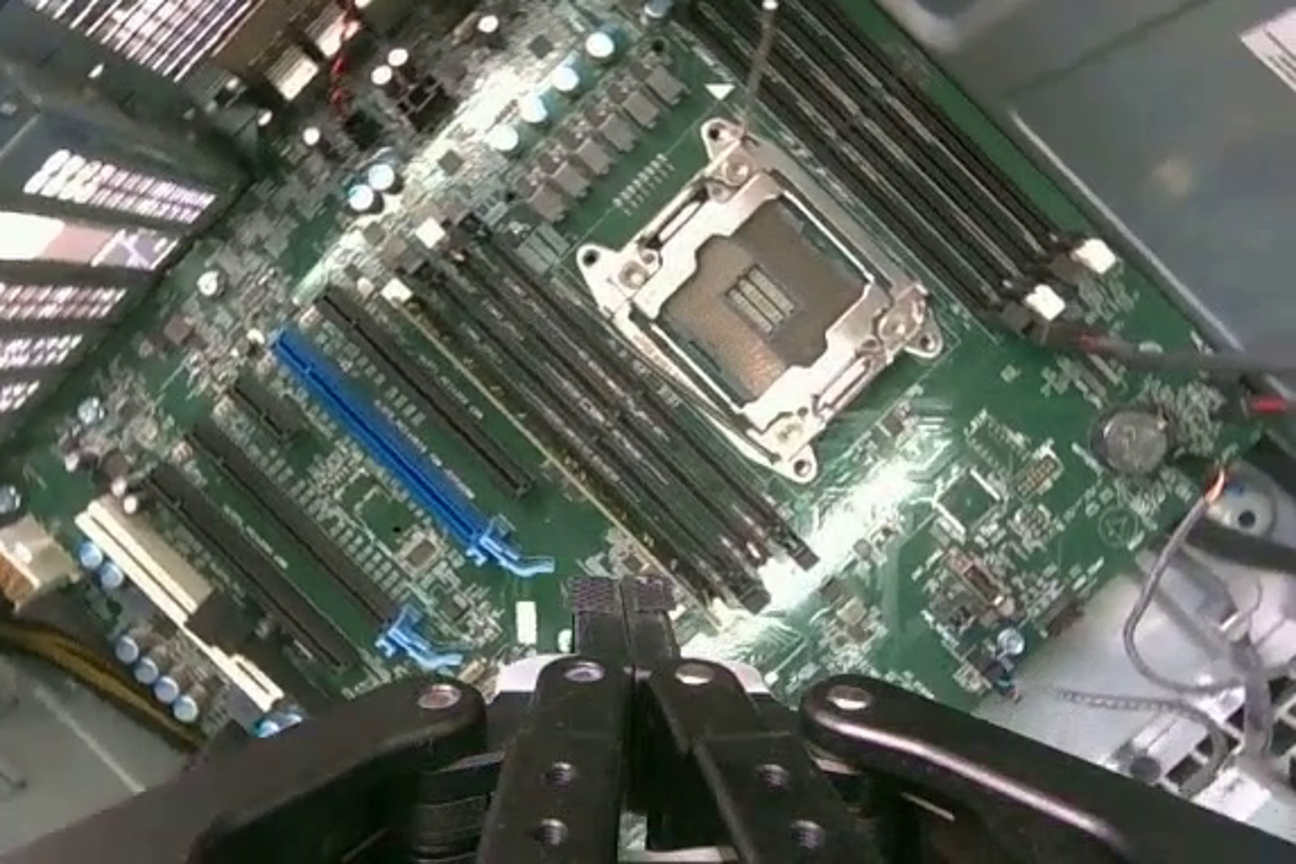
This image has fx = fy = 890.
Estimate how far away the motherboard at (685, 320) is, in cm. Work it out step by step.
Actual span ≈ 28.2 cm
Endpoints: (329, 697), (930, 61)
Span in the image = sqrt((930 - 329)^2 + (697 - 61)^2) = 875 px
Distance from the camera = focal length * actual span / span in the image = 890 * 28.2 / 875 = 28.7 cm
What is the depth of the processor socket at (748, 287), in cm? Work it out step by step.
Actual span ≈ 8.2 cm
Endpoints: (668, 207), (855, 394)
Span in the image = sqrt((855 - 668)^2 + (394 - 207)^2) = 264 px
Distance from the camera = focal length * actual span / span in the image = 890 * 8.2 / 264 = 27.6 cm
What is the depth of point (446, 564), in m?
0.29
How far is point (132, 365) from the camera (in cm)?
29.2
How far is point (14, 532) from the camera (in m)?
0.28
